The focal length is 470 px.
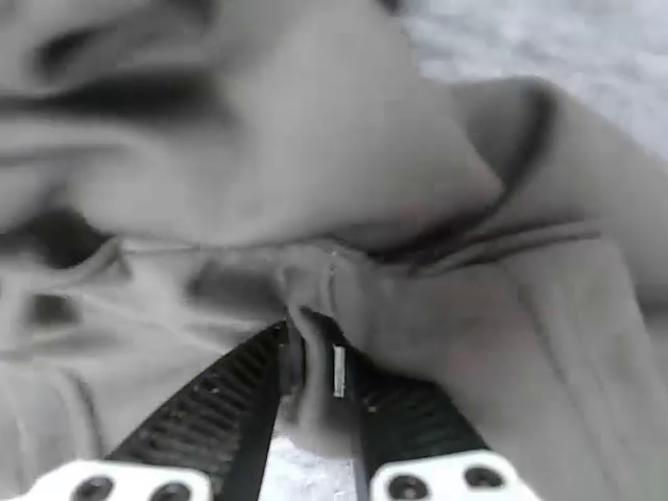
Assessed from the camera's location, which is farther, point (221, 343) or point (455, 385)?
point (221, 343)

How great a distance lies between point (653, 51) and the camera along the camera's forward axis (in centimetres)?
9.4

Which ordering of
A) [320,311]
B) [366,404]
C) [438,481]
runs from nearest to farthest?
[438,481] < [366,404] < [320,311]

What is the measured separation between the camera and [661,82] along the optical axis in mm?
97

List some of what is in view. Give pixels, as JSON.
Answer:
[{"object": "olive shirt", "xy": [438, 271]}]

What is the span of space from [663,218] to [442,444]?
0.07 metres

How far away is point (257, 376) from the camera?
0.10 metres

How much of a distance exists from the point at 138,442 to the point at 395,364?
0.06m

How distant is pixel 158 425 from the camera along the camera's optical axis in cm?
8.8

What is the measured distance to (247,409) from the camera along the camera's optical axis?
9.3 cm

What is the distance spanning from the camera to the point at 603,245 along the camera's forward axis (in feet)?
0.36

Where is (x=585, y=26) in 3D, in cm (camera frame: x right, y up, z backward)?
(5.1, 4.3, -9.2)

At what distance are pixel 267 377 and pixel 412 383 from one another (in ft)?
0.10

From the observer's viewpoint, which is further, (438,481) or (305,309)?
(305,309)

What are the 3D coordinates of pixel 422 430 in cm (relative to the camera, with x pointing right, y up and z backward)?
(1.8, -3.4, -8.7)

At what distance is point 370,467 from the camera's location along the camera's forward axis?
7.9 centimetres

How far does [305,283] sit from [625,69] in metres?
0.09

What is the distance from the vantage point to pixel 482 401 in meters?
0.11
